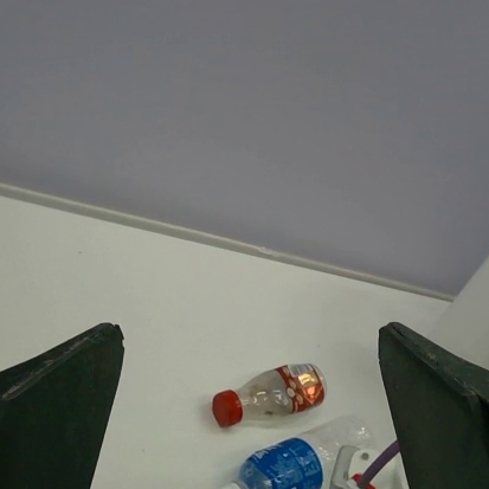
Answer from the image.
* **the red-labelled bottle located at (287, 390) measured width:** 5.3 centimeters.
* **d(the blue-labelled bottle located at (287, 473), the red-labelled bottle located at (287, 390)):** 11.8 centimeters.
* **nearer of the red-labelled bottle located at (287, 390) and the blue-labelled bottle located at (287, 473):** The blue-labelled bottle.
